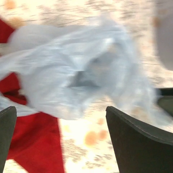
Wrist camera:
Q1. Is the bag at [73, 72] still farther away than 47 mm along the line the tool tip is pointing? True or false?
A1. True.

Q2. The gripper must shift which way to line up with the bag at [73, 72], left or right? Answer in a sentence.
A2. To line up with the bag at [73, 72], the gripper must shift right.

